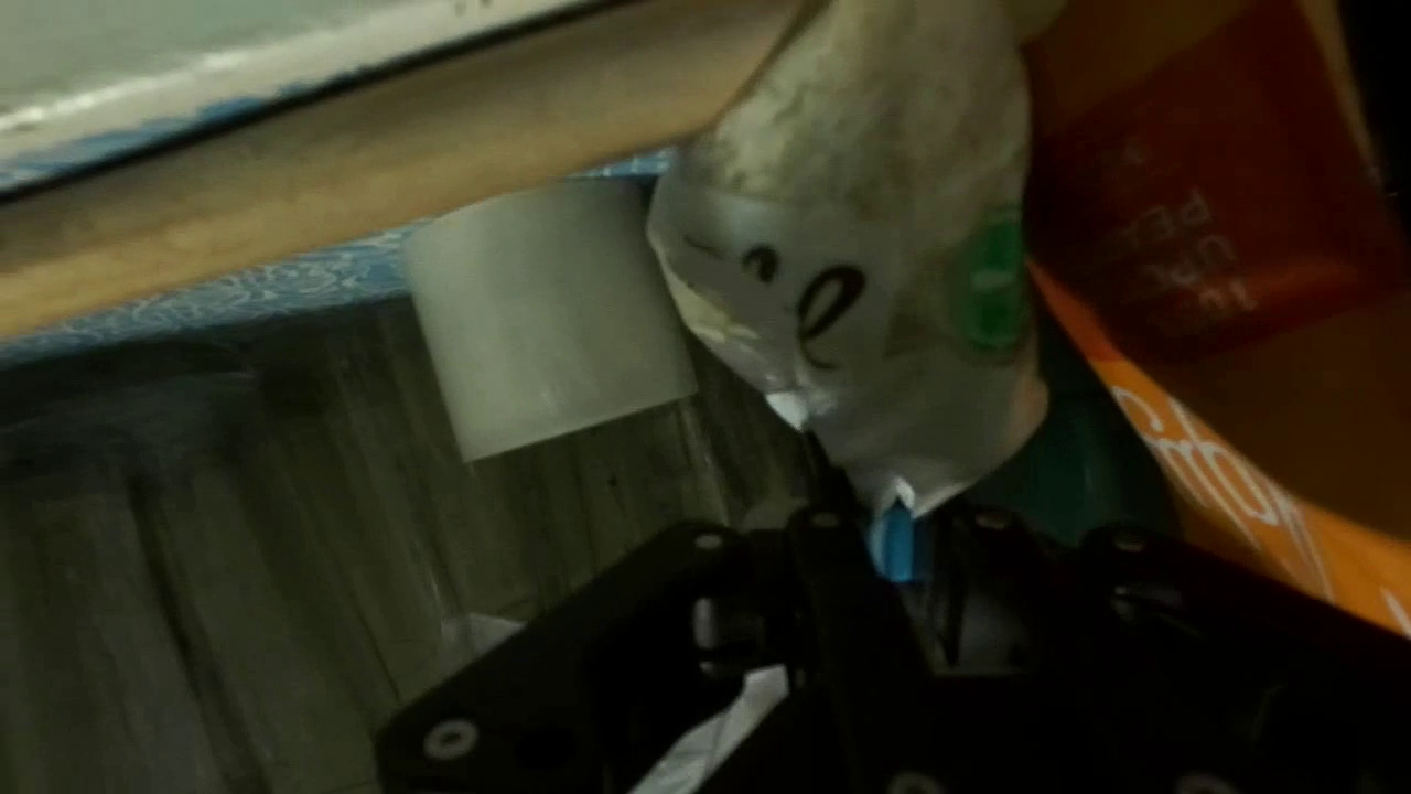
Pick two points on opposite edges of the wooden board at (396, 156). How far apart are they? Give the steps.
True size ≈ 1.6 cm
Opposite edges: (374, 84), (416, 218)
Apparent size = √((416 - 374)² + (218 - 84)²) = 140 px
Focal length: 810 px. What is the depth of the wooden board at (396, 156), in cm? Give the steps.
Depth = focal length · true size / apparent size = 810 · 1.6 / 140 = 9.3 cm
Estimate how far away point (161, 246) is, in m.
0.096
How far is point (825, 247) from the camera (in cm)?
11.3
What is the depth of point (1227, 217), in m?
0.120
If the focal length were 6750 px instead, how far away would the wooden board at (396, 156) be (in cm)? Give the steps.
Depth = focal length · true size / apparent size = 6750 · 1.6 / 140 = 77.1 cm
